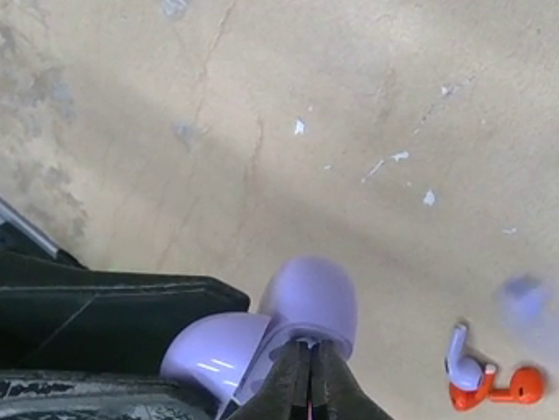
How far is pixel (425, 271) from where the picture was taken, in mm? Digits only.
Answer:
297
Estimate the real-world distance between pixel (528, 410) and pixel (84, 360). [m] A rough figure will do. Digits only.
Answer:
0.21
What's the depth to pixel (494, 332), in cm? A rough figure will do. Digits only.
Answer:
29
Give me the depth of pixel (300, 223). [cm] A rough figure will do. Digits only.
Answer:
34
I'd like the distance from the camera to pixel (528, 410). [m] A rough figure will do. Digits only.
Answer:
0.29
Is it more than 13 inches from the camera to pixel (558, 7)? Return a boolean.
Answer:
False
